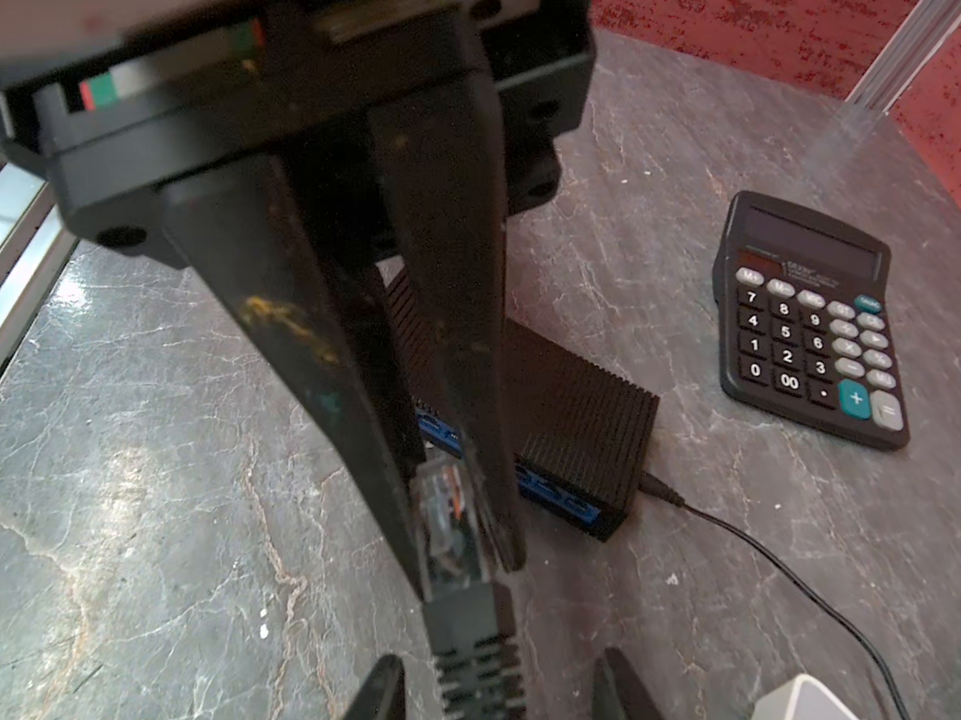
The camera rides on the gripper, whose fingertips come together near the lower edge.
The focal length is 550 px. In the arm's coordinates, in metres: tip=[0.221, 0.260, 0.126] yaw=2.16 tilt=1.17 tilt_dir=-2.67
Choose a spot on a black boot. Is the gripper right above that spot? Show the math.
Black boot: pixel (481, 696)
Spot straight below the gripper: (485, 688)
Error right in the picture ≈ -0.004 m
Error up in the picture ≈ -0.003 m
Picture right, in the arm's axes = (cos(yaw), sin(yaw)) = (cos(2.16), sin(2.16)) = (-0.556, 0.831)
Picture up, in the arm's axes = (-sin(yaw), cos(yaw)) = (-0.831, -0.556)
Move = error right · picture right + error up · picture up = -0.004 · (-0.556, 0.831) + (-0.003) · (-0.831, -0.556) = (0.005, -0.002) m
New position = tip + move = (0.221, 0.260) + (0.005, -0.002) = (0.226, 0.258) m
Length of the move = √(0.005² + (-0.002)²) = 0.005 m
Lined up (within 0.02 m)? 0.005 < 0.02, so yes
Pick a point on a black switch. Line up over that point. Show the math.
Black switch: pixel (582, 417)
Spot straight below the gripper: (485, 688)
Error right in the picture ≈ 0.069 m
Error up in the picture ≈ 0.125 m
Picture right, in the arm's axes = (cos(yaw), sin(yaw)) = (cos(2.16), sin(2.16)) = (-0.556, 0.831)
Picture up, in the arm's axes = (-sin(yaw), cos(yaw)) = (-0.831, -0.556)
Move = error right · picture right + error up · picture up = 0.069 · (-0.556, 0.831) + 0.125 · (-0.831, -0.556) = (-0.142, -0.012) m
New position = tip + move = (0.221, 0.260) + (-0.142, -0.012) = (0.079, 0.248) m
Length of the move = √((-0.142)² + (-0.012)²) = 0.143 m
Lined up to begin with (within 0.02 m)? 0.143 ≥ 0.02, so no
